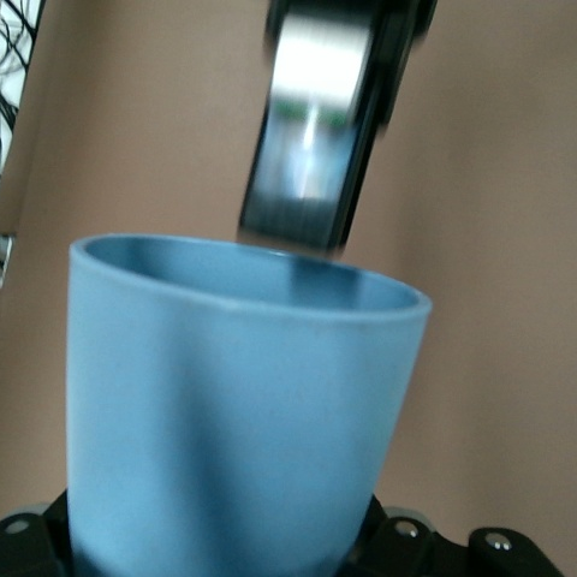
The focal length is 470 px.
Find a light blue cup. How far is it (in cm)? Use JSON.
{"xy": [241, 373], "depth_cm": 7.8}
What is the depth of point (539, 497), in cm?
49.5
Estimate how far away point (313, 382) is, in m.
0.080
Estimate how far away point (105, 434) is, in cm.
9.0
